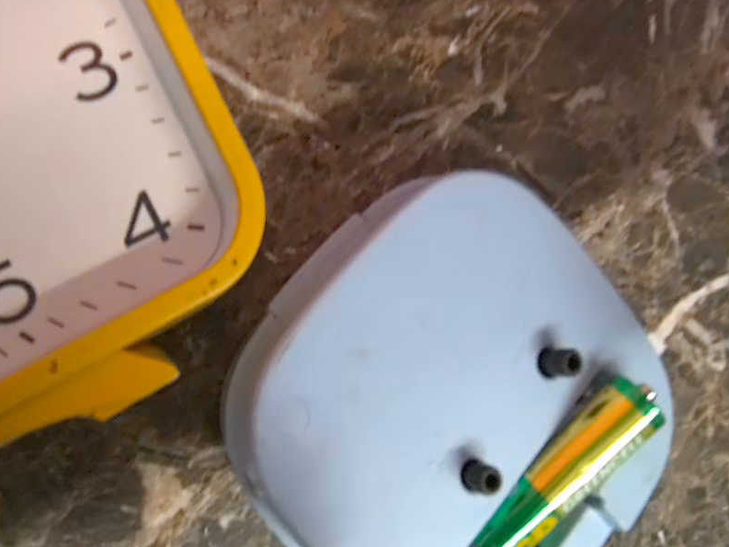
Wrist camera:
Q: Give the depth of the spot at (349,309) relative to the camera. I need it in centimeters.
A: 13 cm
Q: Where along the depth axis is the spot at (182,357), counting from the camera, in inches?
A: 6 in
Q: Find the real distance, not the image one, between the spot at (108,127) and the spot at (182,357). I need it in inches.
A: 2 in
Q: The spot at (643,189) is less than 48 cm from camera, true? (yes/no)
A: yes
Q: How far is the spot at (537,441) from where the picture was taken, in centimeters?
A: 14 cm
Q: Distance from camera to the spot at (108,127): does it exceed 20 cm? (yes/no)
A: no
